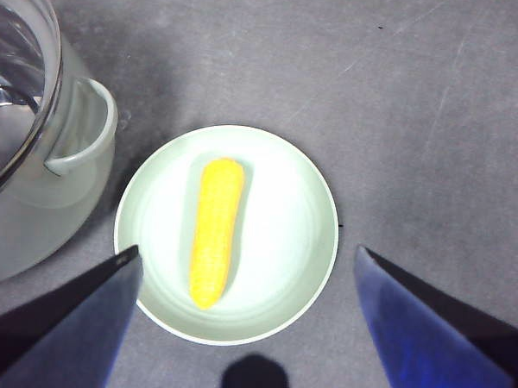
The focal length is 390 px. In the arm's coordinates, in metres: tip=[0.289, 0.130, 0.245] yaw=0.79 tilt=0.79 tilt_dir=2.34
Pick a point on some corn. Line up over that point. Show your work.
Corn: at (217, 228)
Where the gripper would land: (239, 316)
Offset right in the picture: about -0.022 m
Offset up in the picture: about 0.069 m
Picture right, in the arm's axes = (cos(yaw), sin(yaw)) = (cos(0.79), sin(0.79)) = (0.704, 0.710)
Picture up, in the arm's axes = (-sin(yaw), cos(yaw)) = (-0.710, 0.704)
Move = offset right * picture right + offset up * picture up = -0.022 * (0.704, 0.710) + 0.069 * (-0.710, 0.704) = (-0.064, 0.033) m
Target = tip + move = (0.289, 0.130) + (-0.064, 0.033) = (0.225, 0.163) m
Length of the move = sqrt((-0.064)^2 + 0.033^2) = 0.072 m
Lined up to begin with (within 0.02 m)? 0.072 >= 0.02, so no
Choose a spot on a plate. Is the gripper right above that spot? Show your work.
Plate: at (298, 234)
Where the gripper would land: (239, 316)
Offset right in the picture: about 0.054 m
Offset up in the picture: about 0.075 m
Picture right, in the arm's axes = (cos(yaw), sin(yaw)) = (cos(0.79), sin(0.79)) = (0.704, 0.710)
Picture up, in the arm's axes = (-sin(yaw), cos(yaw)) = (-0.710, 0.704)
Move = offset right * picture right + offset up * picture up = 0.054 * (0.704, 0.710) + 0.075 * (-0.710, 0.704) = (-0.015, 0.091) m
Target = tip + move = (0.289, 0.130) + (-0.015, 0.091) = (0.274, 0.221) m
Length of the move = sqrt((-0.015)^2 + 0.091^2) = 0.092 m
Lined up (within 0.02 m)? 0.092 >= 0.02, so no
